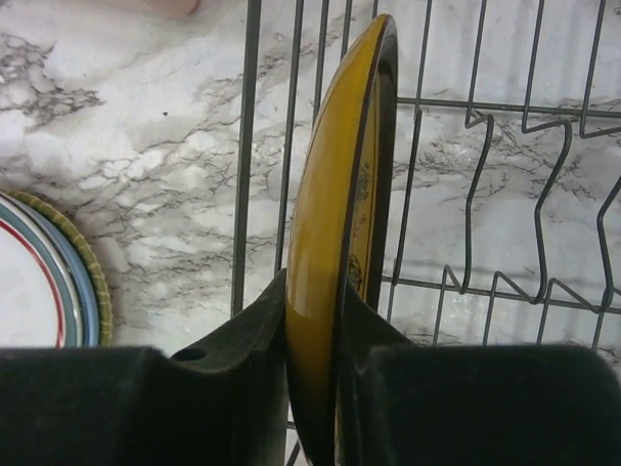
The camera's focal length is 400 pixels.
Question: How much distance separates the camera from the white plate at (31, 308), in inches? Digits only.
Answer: 12

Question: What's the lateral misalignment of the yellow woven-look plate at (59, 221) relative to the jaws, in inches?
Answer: 7 to the left

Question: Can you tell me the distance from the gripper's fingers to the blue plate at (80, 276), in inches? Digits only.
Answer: 8

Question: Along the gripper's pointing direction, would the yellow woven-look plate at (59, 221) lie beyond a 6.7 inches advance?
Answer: no

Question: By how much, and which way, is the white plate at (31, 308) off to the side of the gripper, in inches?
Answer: 8 to the left

